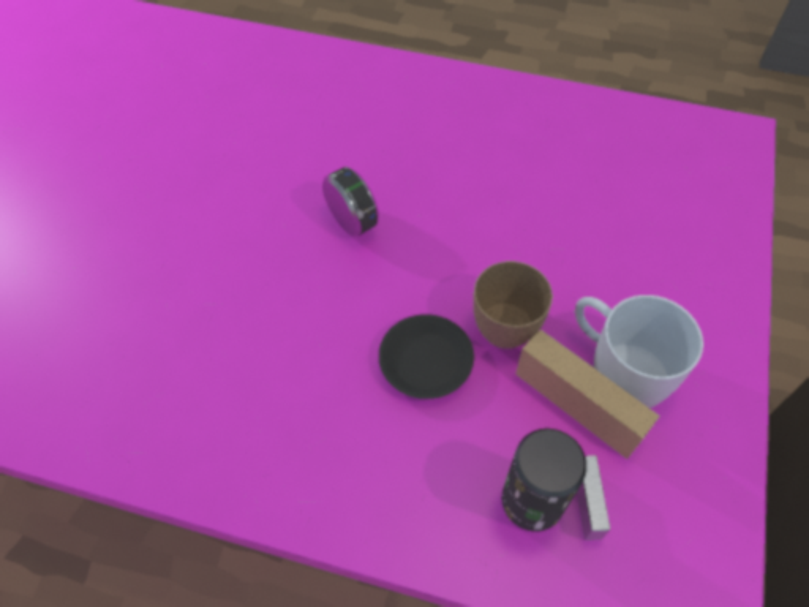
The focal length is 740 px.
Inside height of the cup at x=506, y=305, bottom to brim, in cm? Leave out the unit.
7.0

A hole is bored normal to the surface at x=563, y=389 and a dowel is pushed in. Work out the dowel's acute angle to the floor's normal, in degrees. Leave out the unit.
89

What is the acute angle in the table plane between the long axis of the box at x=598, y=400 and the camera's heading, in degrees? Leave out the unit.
47

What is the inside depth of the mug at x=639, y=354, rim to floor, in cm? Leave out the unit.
9.2

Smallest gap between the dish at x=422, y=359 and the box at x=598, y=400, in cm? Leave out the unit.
4.9

